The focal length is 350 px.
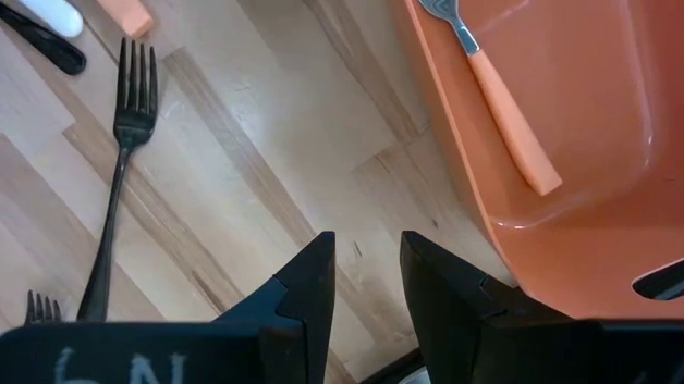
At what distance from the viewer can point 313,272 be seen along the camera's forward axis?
0.076 meters

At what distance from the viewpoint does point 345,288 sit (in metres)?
0.269

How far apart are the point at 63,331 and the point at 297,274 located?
4.5cm

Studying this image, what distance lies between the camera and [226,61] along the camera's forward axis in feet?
0.759

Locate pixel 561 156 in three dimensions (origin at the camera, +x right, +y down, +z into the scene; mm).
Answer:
(157, -26, 253)

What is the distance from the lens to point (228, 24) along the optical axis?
227 mm

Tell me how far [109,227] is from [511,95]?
0.958 ft

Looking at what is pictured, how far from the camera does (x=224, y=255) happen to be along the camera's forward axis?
25.7 centimetres

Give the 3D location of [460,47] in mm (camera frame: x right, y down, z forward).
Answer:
(78, -96, 235)

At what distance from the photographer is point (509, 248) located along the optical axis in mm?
239

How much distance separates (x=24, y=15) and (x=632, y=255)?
0.397 m

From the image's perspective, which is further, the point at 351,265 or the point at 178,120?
the point at 351,265

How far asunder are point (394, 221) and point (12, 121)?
0.263 metres

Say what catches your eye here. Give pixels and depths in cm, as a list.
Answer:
- orange-handled fork [497, 94]: 23.7 cm
- black fork [120, 159]: 23.7 cm

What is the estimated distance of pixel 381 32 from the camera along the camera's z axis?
234mm

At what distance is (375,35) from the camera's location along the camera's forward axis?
0.769 ft
